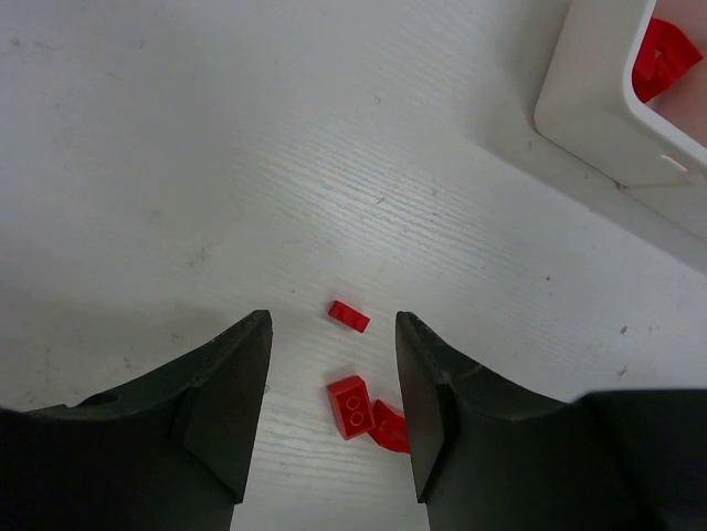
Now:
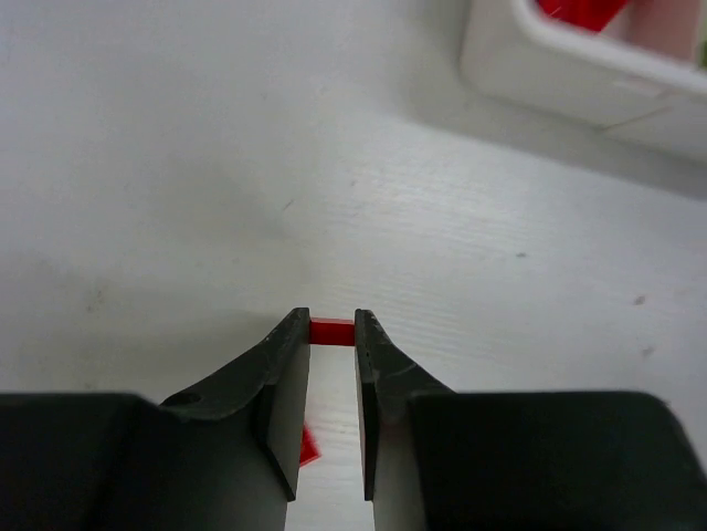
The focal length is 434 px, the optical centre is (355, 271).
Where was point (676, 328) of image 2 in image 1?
[644, 356]
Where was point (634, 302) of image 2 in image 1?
[620, 331]
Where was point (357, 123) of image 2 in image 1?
[445, 141]
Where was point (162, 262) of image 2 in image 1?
[264, 231]
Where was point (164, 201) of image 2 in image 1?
[275, 176]
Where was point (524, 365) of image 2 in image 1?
[534, 371]
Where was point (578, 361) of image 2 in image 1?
[573, 373]
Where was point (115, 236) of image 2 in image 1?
[226, 199]
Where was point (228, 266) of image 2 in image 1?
[320, 245]
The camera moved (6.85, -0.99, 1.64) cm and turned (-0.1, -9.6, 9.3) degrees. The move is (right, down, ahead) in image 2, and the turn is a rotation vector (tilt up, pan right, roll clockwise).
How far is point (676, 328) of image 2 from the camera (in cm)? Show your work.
In image 1: (644, 356)
Lens distortion: small
Corrected for the turn = (644, 356) rotated by (0.1, 9.6, -9.3) degrees = (775, 306)
Shift in x = 775 - 676 = 99 px
Pixels from centre = 775 - 355 = 420 px
Depth = (focal length · move right - pixels from centre · move ahead) / shift = (434 · 6.85 - 420 · 1.64) / 99 = (2972.9 - 688.8) / 99 = 2284.1 / 99 = 23.1 cm
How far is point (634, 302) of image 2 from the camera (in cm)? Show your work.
In image 1: (620, 331)
Lens distortion: small
Corrected for the turn = (620, 331) rotated by (0.1, 9.6, -9.3) degrees = (739, 282)
Shift in x = 739 - 634 = 105 px
Pixels from centre = 739 - 355 = 384 px
Depth = (focal length · move right - pixels from centre · move ahead) / shift = (434 · 6.85 - 384 · 1.64) / 105 = (2972.9 - 629.76) / 105 = 2343.14 / 105 = 22.3 cm
